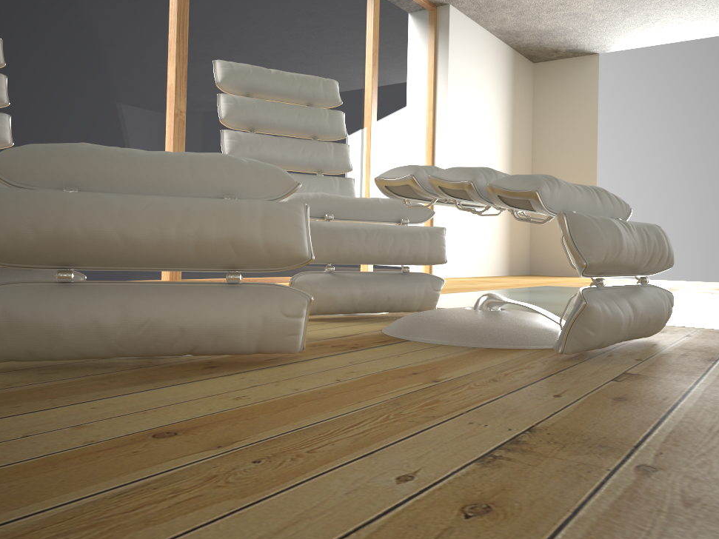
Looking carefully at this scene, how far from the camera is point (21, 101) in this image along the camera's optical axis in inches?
113

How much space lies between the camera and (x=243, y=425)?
30.9 inches

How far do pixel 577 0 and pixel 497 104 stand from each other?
1349 mm

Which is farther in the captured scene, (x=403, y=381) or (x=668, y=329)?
(x=668, y=329)

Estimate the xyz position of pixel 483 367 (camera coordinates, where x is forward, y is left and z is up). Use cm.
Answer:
(122, -23, -18)

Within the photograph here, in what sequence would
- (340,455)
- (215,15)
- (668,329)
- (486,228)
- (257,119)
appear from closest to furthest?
1. (340,455)
2. (668,329)
3. (257,119)
4. (215,15)
5. (486,228)

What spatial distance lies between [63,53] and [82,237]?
2.35 meters

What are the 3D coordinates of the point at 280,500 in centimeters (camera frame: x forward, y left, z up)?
(55, 7, -19)

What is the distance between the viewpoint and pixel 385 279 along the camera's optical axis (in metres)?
2.09

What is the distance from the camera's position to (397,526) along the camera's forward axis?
51 centimetres

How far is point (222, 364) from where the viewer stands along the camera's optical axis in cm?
119

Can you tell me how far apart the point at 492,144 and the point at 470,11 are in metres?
1.33

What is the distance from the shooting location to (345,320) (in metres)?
1.99

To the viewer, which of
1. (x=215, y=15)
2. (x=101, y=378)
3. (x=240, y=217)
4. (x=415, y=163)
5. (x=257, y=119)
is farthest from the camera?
(x=415, y=163)

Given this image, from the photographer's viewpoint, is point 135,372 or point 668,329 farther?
point 668,329

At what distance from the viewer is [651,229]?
5.13 feet

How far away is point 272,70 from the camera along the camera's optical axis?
2.69 metres

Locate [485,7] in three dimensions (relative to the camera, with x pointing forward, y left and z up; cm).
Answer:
(582, -113, 237)

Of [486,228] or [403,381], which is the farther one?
[486,228]

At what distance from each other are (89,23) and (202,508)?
10.3 feet

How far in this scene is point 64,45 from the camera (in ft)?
9.89

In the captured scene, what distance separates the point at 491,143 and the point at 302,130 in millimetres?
4256

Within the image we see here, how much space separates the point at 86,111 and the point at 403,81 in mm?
2998
